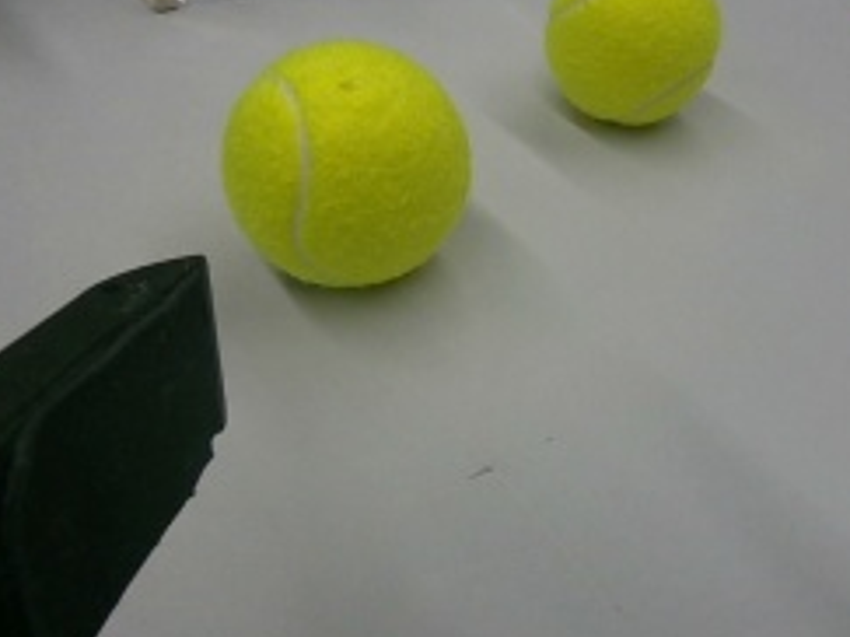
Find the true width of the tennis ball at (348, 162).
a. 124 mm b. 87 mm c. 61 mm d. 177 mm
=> c.
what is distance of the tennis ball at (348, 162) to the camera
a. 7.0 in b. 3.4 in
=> a.
